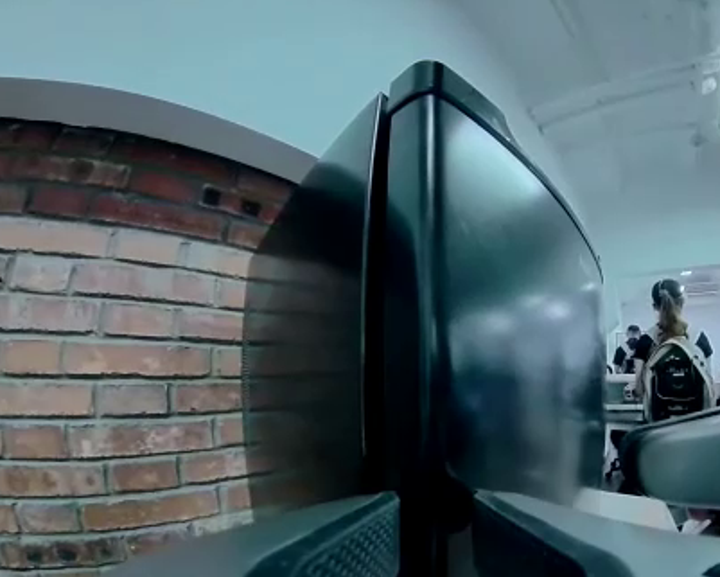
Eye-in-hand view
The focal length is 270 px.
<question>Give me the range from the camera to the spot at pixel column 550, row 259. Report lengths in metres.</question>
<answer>Looks like 0.137 m.</answer>
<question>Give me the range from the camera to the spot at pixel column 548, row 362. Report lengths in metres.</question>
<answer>Looks like 0.117 m.</answer>
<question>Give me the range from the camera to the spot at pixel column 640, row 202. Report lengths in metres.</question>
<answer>Looks like 1.962 m.</answer>
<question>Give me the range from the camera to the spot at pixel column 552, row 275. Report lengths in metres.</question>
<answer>Looks like 0.134 m.</answer>
